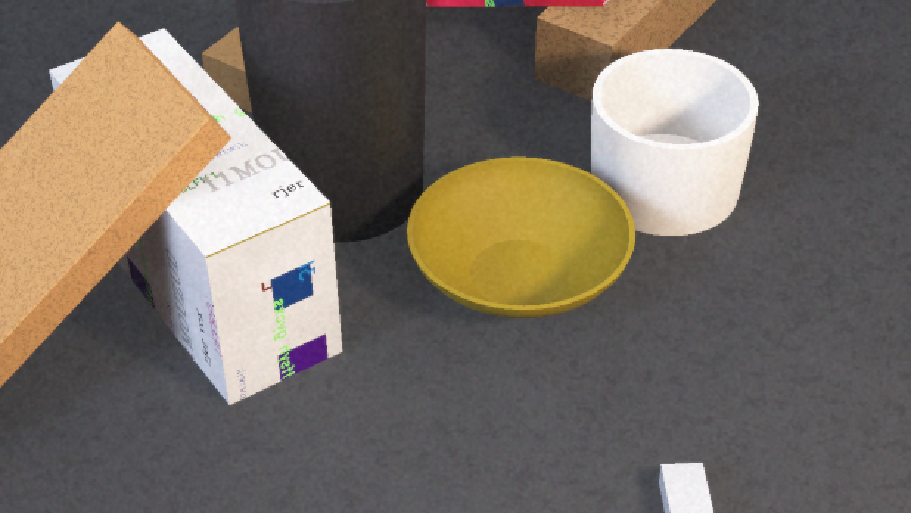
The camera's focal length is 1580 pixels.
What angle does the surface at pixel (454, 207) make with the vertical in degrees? 42
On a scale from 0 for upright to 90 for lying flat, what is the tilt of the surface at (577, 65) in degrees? 0
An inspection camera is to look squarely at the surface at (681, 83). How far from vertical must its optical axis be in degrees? 88
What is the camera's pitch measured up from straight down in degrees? 47
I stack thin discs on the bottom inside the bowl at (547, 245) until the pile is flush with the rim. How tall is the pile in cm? 2.4
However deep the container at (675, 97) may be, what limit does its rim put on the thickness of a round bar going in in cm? 6.2
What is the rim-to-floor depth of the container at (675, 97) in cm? 4.2
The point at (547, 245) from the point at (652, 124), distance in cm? 8.7
